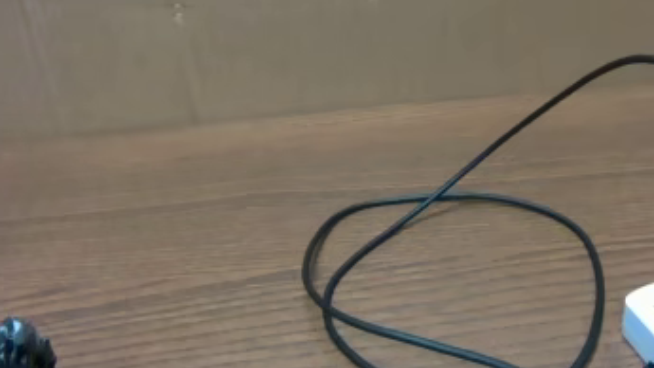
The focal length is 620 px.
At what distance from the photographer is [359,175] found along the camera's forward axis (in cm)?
51.8

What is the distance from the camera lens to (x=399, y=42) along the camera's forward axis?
60.7 cm

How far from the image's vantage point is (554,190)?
0.461 metres

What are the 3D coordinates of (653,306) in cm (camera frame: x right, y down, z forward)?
(16.8, 6.3, 31.2)

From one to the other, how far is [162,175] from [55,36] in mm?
196

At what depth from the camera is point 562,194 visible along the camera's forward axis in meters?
0.455

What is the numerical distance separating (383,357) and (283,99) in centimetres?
35.9

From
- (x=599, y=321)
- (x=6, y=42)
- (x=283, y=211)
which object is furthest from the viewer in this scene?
(x=6, y=42)

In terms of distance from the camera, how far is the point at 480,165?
1.664ft

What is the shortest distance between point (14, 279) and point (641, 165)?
18.81 inches

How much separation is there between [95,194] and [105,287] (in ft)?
0.460

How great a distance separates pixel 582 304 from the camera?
0.356 metres

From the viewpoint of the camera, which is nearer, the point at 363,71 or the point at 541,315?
the point at 541,315

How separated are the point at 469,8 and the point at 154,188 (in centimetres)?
34.0

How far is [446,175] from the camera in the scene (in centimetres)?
50.0

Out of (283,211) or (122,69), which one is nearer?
(283,211)

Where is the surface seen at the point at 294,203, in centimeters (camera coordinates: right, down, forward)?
(-2.4, 1.5, 49.2)

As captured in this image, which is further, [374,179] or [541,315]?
[374,179]

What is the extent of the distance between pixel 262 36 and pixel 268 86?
52mm

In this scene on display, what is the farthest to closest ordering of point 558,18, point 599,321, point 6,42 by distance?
1. point 6,42
2. point 558,18
3. point 599,321

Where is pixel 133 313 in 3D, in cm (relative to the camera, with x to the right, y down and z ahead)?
(-12.1, 8.1, 40.3)

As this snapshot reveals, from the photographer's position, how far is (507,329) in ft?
1.141

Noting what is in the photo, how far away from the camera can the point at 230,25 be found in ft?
1.991
